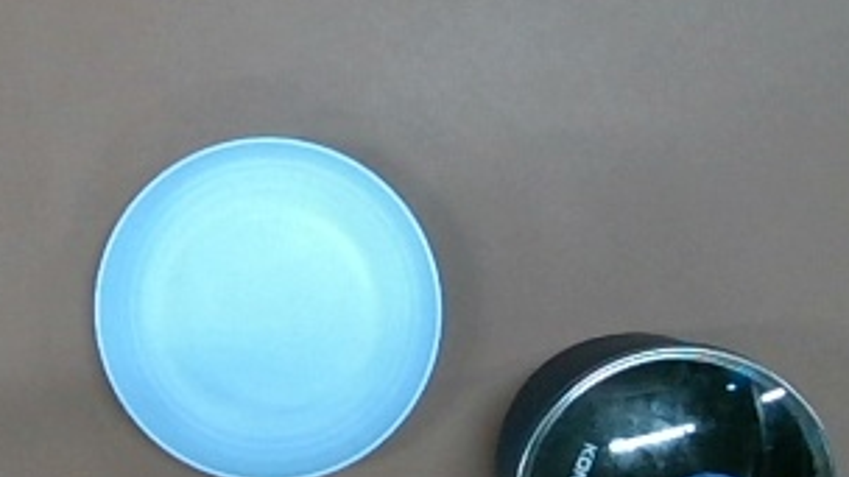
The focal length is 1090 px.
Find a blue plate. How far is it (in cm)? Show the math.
Location: (266, 311)
Opposite edges: (96, 311), (442, 311)
Size in pixels = 442 − 96 = 346 px
Real size ≈ 20.0 cm
Depth = focal length × real size ÷ size in pixels = 1090 × 20.0 ÷ 346 = 63.0 cm
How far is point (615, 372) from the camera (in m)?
0.548
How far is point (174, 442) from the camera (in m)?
0.636
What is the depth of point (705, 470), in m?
0.544
